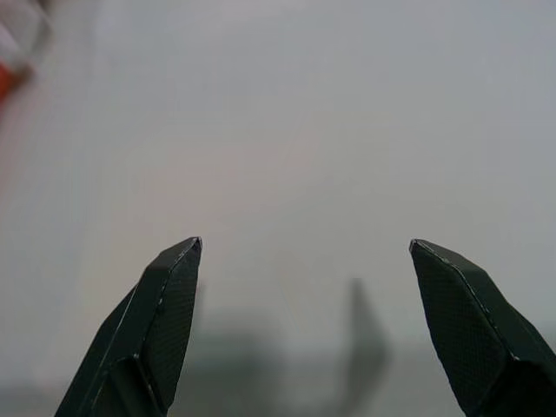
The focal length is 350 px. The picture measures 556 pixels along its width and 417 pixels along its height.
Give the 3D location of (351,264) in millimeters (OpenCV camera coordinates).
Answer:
(33, 27, 159)

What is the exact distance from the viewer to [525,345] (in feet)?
0.21

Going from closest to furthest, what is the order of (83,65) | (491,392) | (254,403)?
1. (491,392)
2. (254,403)
3. (83,65)

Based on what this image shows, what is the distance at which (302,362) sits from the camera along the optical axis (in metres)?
0.15

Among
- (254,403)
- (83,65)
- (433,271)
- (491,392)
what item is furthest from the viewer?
(83,65)

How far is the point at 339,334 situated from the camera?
149 millimetres

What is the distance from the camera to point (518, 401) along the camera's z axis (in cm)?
6.5

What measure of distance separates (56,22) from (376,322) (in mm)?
378

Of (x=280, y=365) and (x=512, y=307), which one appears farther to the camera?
(x=280, y=365)

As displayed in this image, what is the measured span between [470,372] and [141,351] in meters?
0.07

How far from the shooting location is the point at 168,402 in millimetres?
77

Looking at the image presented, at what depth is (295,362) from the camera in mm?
151

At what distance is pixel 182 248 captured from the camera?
96mm

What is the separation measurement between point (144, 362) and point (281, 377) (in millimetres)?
99

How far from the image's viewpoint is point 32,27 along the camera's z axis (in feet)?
0.99

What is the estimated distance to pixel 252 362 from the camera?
0.15 m

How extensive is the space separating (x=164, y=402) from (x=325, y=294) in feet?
0.30

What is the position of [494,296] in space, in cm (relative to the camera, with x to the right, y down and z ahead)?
(4.6, 2.0, 7.5)

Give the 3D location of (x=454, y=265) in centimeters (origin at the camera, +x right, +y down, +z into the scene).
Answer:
(4.3, 1.5, 8.5)

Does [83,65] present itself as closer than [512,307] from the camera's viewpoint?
No

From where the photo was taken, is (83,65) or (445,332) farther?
(83,65)

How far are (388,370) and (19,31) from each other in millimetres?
358
